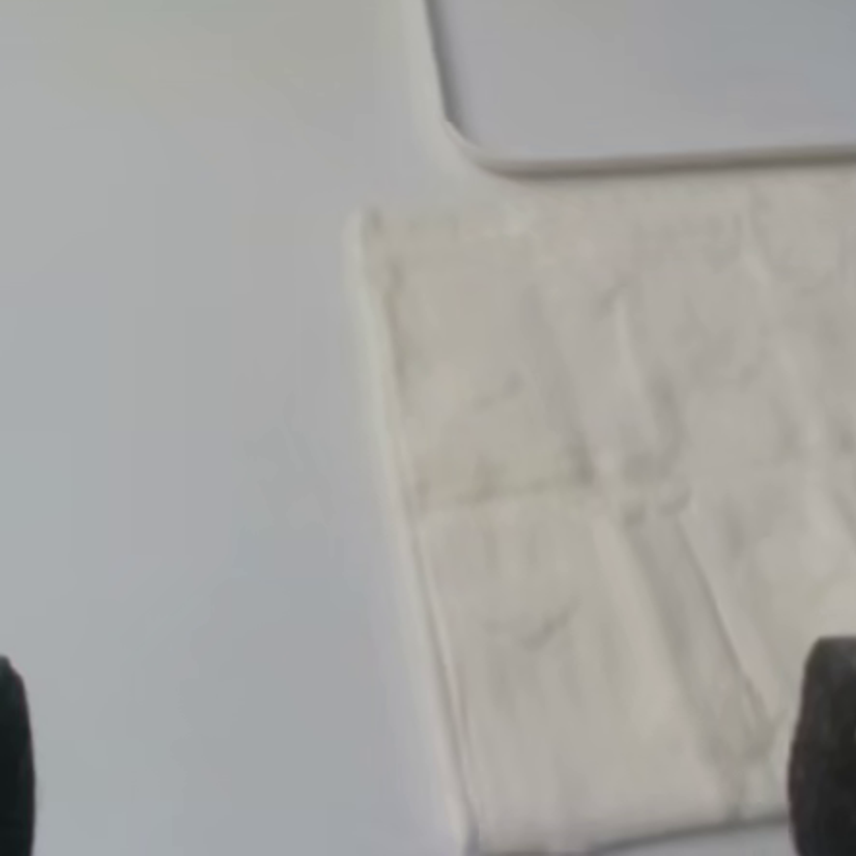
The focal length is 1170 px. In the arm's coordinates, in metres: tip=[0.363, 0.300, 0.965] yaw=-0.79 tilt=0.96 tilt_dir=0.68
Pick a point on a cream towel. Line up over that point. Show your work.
Cream towel: at (646, 518)
Spot straight below the gripper: below the picture
Offset right in the picture ≈ 0.129 m
Offset up in the picture ≈ 0.141 m
Picture right, in the arm's axes = (cos(yaw), sin(yaw)) = (cos(-0.79), sin(-0.79)) = (0.704, -0.710)
Picture up, in the arm's axes = (-sin(yaw), cos(yaw)) = (0.710, 0.704)
Move = offset right × picture right + offset up × picture up = 0.129 × (0.704, -0.710) + 0.141 × (0.710, 0.704) = (0.191, 0.008) m
Target = tip + move = (0.363, 0.300) + (0.191, 0.008) = (0.554, 0.308) m
Length of the move = √(0.191² + 0.008²) = 0.191 m
Lined up before the move (within 0.02 m)? 0.191 ≥ 0.02, so no
